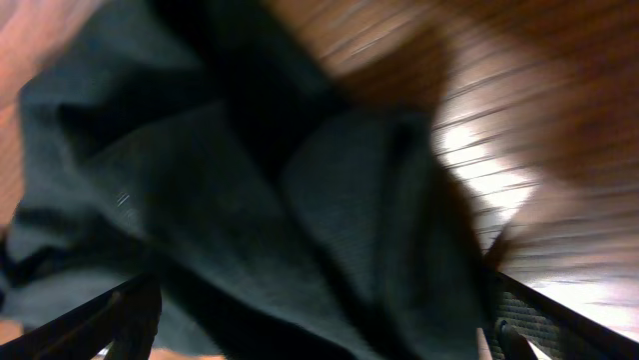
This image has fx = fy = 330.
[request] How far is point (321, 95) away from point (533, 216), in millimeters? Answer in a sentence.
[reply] In the real scene, point (321, 95) and point (533, 216) are separated by 59 mm, point to point.
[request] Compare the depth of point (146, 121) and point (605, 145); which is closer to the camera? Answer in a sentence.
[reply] Out of point (146, 121) and point (605, 145), closest to the camera is point (605, 145).
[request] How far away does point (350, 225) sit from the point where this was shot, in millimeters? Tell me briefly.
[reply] Point (350, 225) has a depth from the camera of 88 mm.
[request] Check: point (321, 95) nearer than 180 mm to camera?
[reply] Yep
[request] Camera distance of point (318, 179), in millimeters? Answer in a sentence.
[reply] The distance from the camera to point (318, 179) comes out to 87 mm.
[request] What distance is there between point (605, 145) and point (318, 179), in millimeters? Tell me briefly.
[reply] The distance separating point (605, 145) and point (318, 179) is roughly 61 mm.
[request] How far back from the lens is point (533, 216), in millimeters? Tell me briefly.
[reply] The z-distance from the camera to point (533, 216) is 76 mm.
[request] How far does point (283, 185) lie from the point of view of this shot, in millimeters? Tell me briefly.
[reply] The camera is separated from point (283, 185) by 94 mm.
